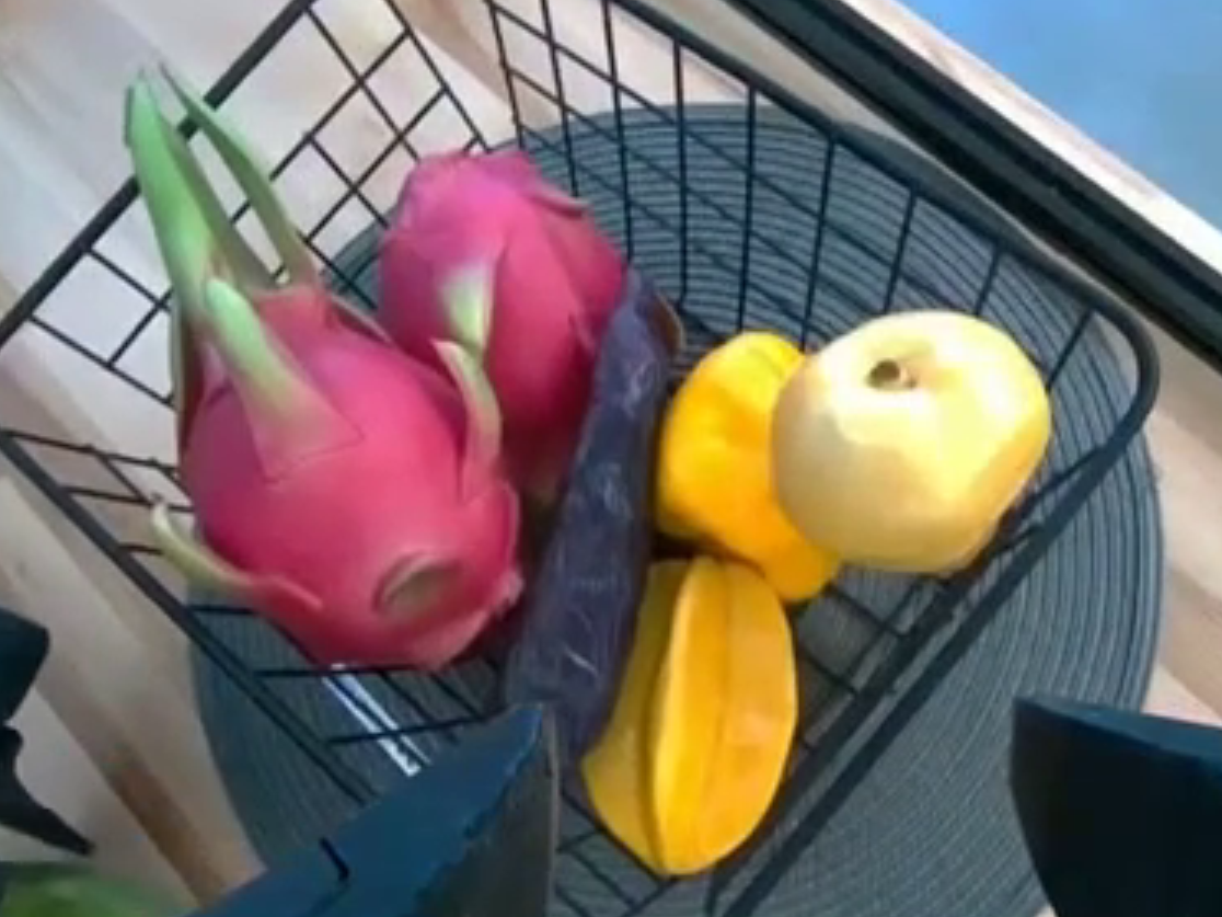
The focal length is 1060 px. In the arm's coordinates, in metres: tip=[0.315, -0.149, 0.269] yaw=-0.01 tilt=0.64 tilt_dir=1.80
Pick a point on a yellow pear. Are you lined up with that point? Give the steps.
Yellow pear: at (911, 432)
Going straight down, the gripper lands at: (867, 819)
Offset right in the picture ≈ 0.018 m
Offset up in the picture ≈ 0.092 m
Picture right, in the arm's axes = (cos(yaw), sin(yaw)) = (cos(-0.01), sin(-0.01)) = (1.000, -0.010)
Picture up, in the arm's axes = (-sin(yaw), cos(yaw)) = (0.010, 1.000)
Move = offset right × picture right + offset up × picture up = 0.018 × (1.000, -0.010) + 0.092 × (0.010, 1.000) = (0.019, 0.092) m
New position = tip + move = (0.315, -0.149) + (0.019, 0.092) = (0.334, -0.057) m
Length of the move = √(0.019² + 0.092²) = 0.094 m
Lined up (within 0.02 m)? 0.094 ≥ 0.02, so no
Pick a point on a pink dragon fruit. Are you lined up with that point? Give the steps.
Pink dragon fruit: at (356, 507)
Going straight down, the gripper lands at: (867, 819)
Offset right in the picture ≈ -0.130 m
Offset up in the picture ≈ 0.079 m
Picture right, in the arm's axes = (cos(yaw), sin(yaw)) = (cos(-0.01), sin(-0.01)) = (1.000, -0.010)
Picture up, in the arm's axes = (-sin(yaw), cos(yaw)) = (0.010, 1.000)
Move = offset right × picture right + offset up × picture up = -0.130 × (1.000, -0.010) + 0.079 × (0.010, 1.000) = (-0.129, 0.080) m
New position = tip + move = (0.315, -0.149) + (-0.129, 0.080) = (0.186, -0.069) m
Length of the move = √((-0.129)² + 0.080²) = 0.152 m
Lined up (within 0.02 m)? 0.152 ≥ 0.02, so no
